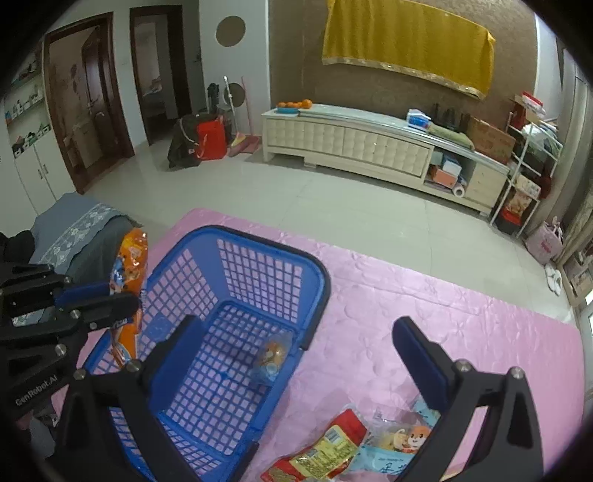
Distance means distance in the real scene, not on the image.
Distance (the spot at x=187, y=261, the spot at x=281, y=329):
14.9 centimeters
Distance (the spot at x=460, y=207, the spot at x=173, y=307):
161.9 centimeters
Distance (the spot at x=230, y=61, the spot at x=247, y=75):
21.0 centimeters
